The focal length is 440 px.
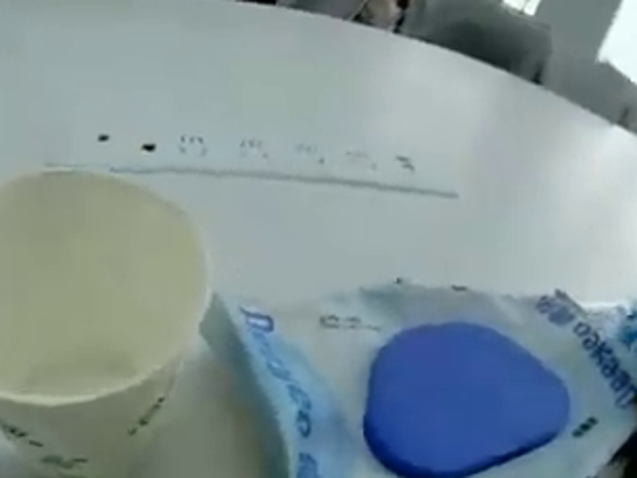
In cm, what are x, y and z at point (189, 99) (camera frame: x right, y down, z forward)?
(-10.7, -11.8, 34.9)

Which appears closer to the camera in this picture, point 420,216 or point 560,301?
point 560,301

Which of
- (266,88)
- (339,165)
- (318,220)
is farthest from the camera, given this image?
(266,88)

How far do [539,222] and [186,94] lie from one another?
12.42 inches

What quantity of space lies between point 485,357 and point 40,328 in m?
0.19

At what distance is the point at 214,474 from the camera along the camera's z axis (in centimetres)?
13.8

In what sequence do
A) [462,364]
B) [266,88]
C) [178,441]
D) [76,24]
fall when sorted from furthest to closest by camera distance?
[76,24], [266,88], [462,364], [178,441]

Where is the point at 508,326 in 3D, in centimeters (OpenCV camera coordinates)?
(10.1, 4.5, 21.7)

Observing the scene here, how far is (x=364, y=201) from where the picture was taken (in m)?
0.29

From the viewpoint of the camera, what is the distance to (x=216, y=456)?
145 mm

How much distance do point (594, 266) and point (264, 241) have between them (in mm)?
267

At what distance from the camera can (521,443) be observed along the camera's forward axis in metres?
0.16

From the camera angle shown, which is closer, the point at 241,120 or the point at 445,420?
the point at 445,420

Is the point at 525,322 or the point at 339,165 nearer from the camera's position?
the point at 525,322

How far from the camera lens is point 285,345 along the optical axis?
0.540 feet

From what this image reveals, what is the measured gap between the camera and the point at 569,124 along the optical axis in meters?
0.63

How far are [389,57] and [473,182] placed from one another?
1.043ft

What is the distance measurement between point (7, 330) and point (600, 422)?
0.857 feet

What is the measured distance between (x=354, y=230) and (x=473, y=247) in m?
0.08

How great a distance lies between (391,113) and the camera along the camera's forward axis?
1.379 ft

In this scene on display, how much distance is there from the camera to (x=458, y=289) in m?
0.23

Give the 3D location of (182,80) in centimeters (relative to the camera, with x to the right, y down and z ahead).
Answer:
(-12.3, -14.7, 37.7)

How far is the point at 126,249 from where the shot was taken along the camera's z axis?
0.13 m
